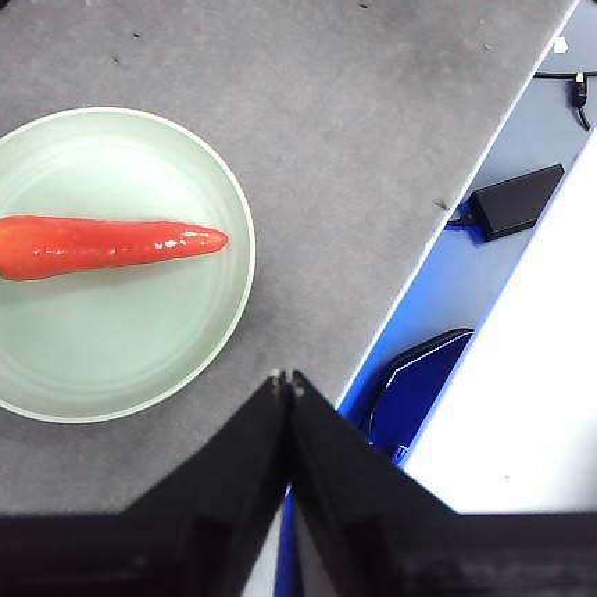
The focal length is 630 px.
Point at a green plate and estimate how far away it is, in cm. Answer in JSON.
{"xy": [89, 346], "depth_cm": 38.5}
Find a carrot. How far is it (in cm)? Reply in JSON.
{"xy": [31, 246], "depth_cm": 36.1}
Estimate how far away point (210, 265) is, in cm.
39.7
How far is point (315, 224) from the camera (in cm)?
41.1
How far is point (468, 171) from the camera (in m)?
0.42
